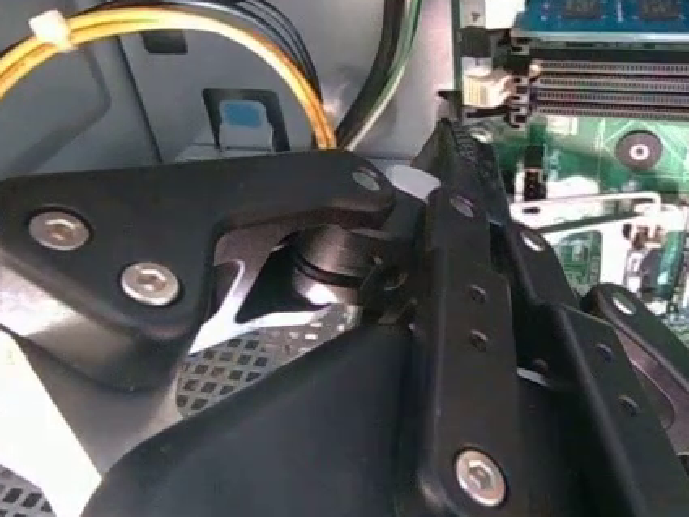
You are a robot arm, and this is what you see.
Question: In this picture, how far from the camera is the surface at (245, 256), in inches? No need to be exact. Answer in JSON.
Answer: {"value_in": 4}

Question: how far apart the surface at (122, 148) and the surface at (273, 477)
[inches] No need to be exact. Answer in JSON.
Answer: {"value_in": 7}

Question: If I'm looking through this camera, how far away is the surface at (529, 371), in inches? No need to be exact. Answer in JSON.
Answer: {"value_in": 4}

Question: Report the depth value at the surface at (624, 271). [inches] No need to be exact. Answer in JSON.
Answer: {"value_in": 7}

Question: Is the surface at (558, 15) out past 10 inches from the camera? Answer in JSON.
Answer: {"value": false}

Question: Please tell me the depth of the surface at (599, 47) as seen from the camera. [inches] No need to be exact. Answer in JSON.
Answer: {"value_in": 6}

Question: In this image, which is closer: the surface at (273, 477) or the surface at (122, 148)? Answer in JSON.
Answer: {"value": "surface at (273, 477)"}

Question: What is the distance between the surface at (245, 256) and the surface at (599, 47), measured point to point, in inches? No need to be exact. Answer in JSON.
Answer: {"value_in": 4}

